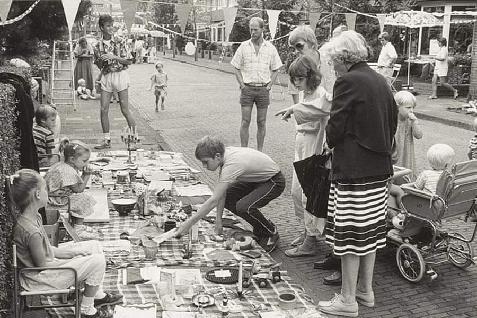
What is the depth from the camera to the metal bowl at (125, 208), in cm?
666.8
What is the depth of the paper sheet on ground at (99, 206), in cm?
671.9
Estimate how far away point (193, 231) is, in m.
5.840
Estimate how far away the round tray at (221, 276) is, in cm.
504.3
